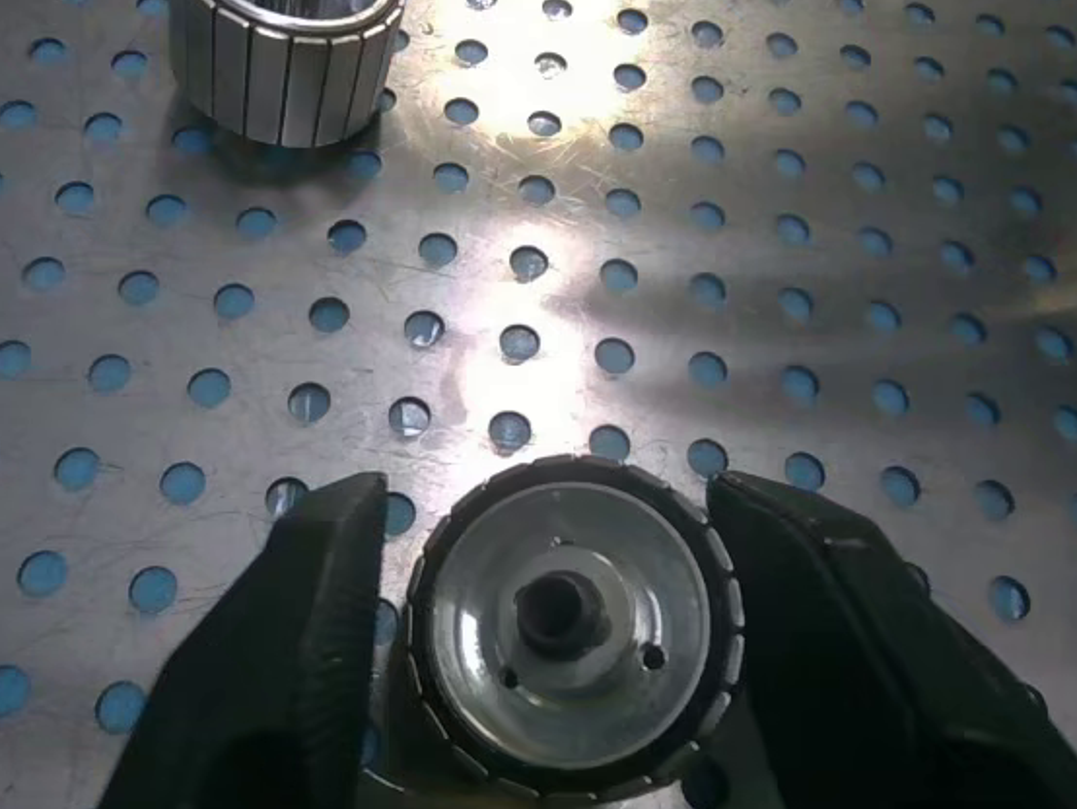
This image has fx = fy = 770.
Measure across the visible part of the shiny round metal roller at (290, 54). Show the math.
Actual size ≈ 3.8 cm
Edges: (170, 54), (389, 54)
Size in pixels = 389 - 170 = 219 px
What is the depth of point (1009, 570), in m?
0.120
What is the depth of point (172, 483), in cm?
11.4
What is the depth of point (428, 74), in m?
0.148
